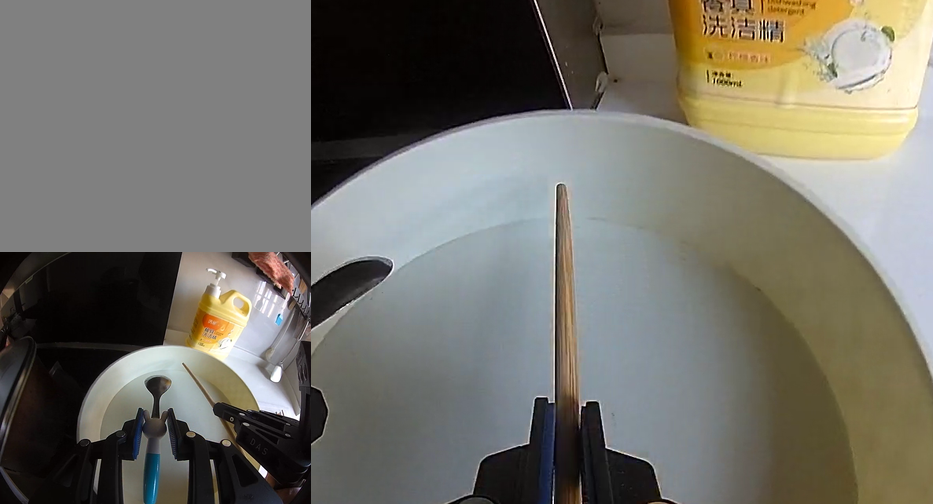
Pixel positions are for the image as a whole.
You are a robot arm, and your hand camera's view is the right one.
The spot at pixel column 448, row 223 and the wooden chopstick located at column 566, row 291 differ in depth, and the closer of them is the wooden chopstick located at column 566, row 291.
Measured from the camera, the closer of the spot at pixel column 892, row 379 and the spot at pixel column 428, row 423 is the spot at pixel column 892, row 379.
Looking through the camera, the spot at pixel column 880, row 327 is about 5.0 inches away.
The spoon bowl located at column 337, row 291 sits 5.6 inches from the camera.
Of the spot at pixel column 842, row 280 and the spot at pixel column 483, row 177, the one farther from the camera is the spot at pixel column 483, row 177.
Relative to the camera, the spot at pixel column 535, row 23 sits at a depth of 9.2 inches.
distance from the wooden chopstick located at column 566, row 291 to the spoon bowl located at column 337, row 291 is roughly 3.1 inches
